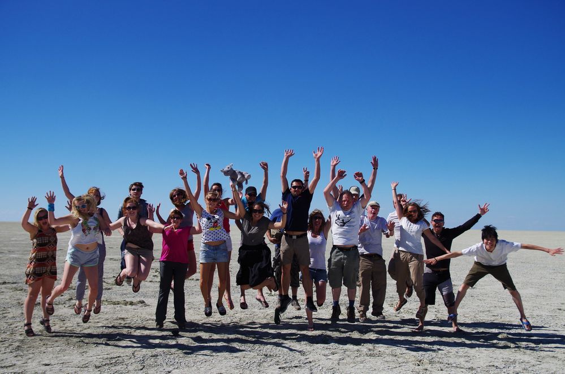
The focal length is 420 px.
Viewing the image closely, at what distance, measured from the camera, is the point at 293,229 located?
23.6 ft

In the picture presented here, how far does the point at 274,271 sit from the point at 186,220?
1842 mm

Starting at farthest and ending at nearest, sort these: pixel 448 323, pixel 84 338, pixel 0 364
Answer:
pixel 448 323
pixel 84 338
pixel 0 364

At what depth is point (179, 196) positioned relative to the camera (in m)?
7.52

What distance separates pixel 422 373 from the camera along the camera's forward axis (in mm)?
5180

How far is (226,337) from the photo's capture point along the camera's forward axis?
6.75 m

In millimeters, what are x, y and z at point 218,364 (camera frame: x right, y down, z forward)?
(-839, 2308, 5453)

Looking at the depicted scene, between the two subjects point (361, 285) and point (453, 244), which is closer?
point (361, 285)

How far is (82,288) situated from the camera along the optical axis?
725 cm

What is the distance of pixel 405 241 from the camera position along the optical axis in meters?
7.53

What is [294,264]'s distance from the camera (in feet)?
23.6

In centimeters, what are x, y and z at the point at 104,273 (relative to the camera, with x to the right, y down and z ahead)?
(-577, 280, 1361)

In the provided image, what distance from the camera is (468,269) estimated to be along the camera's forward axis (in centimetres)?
1608

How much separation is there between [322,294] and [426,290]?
1988 millimetres

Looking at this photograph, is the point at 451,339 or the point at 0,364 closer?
the point at 0,364

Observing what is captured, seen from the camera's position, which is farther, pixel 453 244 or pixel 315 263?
pixel 453 244

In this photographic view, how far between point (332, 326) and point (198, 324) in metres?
2.41

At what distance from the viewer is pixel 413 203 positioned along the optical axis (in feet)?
24.8

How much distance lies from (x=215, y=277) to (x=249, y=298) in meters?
4.09

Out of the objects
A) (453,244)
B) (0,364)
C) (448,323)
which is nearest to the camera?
(0,364)

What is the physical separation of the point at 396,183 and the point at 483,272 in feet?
7.27

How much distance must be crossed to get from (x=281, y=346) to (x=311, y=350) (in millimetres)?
483

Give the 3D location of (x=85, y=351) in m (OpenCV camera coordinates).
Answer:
(-2.76, 2.31, 5.88)
